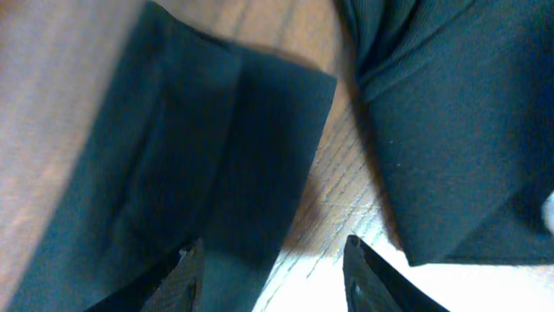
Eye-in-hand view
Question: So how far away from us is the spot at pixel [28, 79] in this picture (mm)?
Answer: 124 millimeters

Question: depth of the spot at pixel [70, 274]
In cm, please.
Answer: 12.5 centimeters

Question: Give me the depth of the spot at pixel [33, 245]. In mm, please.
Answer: 126 millimeters

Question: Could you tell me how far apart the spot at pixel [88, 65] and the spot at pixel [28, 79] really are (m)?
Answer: 0.029 meters

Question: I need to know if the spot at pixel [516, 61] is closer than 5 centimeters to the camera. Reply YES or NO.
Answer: NO

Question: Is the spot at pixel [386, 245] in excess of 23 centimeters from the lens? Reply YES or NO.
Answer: NO

